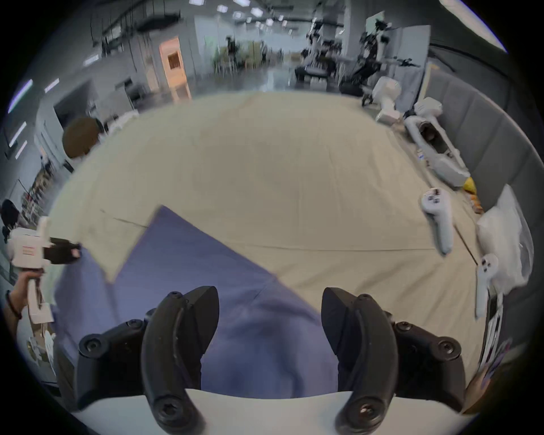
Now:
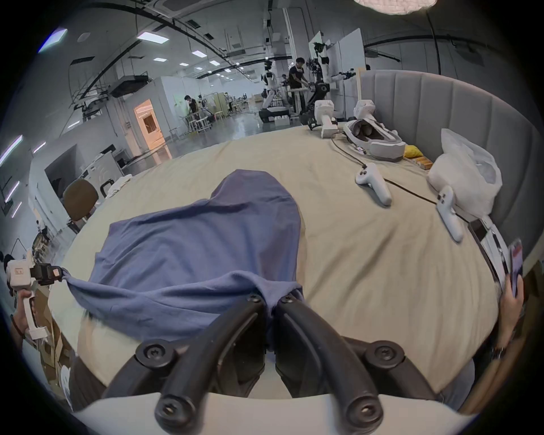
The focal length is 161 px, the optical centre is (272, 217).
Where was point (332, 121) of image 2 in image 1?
[393, 107]
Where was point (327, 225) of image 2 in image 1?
[388, 270]
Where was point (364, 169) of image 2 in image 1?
[435, 195]
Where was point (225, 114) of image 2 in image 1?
[257, 64]
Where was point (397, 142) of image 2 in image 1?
[463, 171]
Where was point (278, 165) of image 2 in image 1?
[327, 141]
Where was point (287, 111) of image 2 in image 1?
[326, 76]
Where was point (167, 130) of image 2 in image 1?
[191, 70]
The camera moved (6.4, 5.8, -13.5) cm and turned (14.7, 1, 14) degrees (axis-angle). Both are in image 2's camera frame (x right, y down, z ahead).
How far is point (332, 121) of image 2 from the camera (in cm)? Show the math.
Match in image 1: (393, 107)
Lens distortion: too large to triangulate
Estimated depth ≈ 65.7 cm
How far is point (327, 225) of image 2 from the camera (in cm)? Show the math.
Match in image 1: (388, 270)
Lens distortion: too large to triangulate
Estimated depth ≈ 28.8 cm
